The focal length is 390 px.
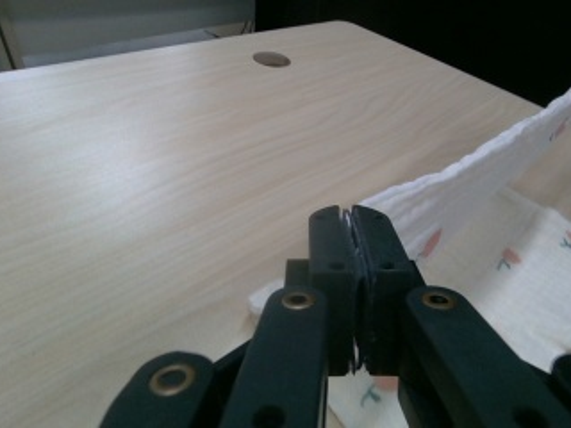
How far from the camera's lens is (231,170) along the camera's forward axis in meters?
0.323

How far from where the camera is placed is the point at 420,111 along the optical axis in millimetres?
455

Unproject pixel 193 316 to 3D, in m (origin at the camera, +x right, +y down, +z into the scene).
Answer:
(-0.051, 0.058, 0.221)

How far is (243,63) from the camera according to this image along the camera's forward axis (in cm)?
48.2

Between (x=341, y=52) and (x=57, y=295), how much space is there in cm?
48.6

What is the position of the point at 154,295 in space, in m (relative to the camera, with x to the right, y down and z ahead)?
(-0.075, 0.047, 0.228)

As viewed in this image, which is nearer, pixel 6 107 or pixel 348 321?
pixel 348 321

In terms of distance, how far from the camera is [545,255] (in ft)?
0.962

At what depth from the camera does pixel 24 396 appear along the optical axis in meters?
0.182

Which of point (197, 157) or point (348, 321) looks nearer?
point (348, 321)

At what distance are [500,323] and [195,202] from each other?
0.737 feet

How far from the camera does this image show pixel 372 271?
7.2 cm

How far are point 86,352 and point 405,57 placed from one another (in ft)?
1.865

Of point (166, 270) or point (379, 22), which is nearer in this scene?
point (166, 270)

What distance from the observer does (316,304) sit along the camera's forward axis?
6.7cm

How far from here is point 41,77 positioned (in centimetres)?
39.3

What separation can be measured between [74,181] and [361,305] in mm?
275
